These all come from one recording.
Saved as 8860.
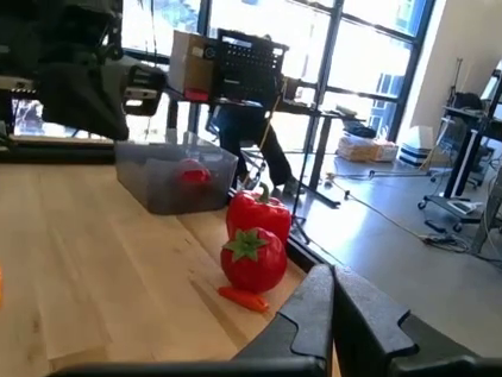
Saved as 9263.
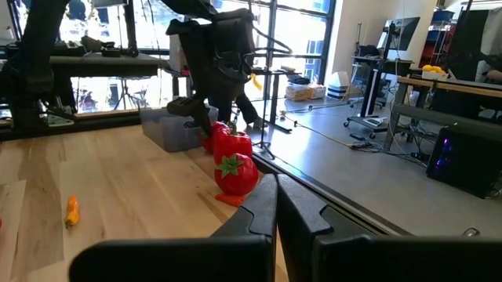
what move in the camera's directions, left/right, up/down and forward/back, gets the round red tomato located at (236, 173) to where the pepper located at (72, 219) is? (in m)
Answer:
0.208 m left, 0.052 m down and 0.061 m back
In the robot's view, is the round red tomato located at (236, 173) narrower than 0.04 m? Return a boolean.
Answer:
false
